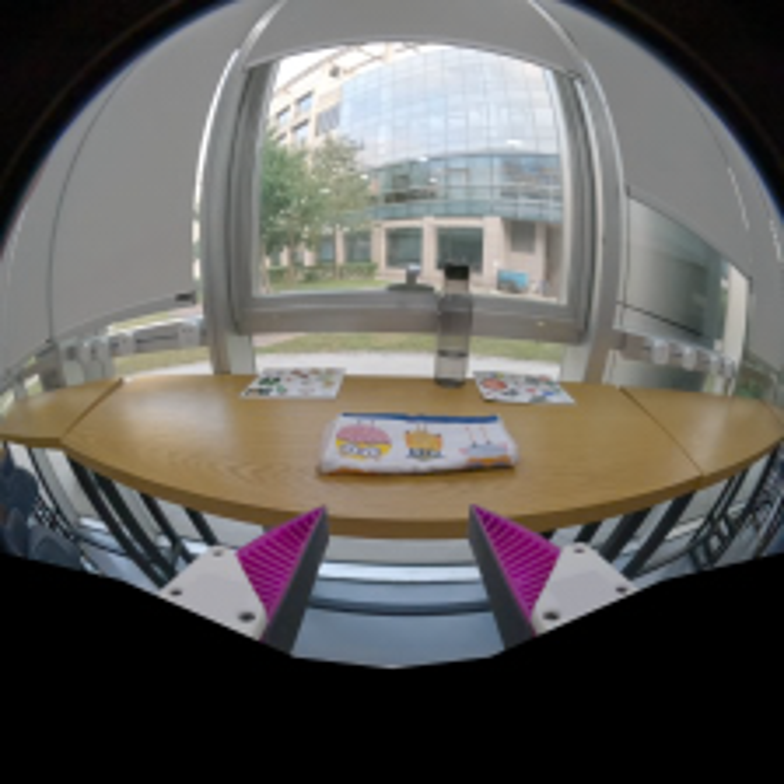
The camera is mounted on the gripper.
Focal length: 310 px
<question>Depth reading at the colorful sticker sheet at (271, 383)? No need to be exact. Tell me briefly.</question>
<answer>It's roughly 65 cm from the lens.</answer>
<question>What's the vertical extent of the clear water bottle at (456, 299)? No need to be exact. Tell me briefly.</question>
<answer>It stands 23 cm high.</answer>
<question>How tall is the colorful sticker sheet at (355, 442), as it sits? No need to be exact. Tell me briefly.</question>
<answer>I'd say 2 cm.</answer>
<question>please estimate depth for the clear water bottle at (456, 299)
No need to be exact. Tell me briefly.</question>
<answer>About 55 cm from the camera.</answer>
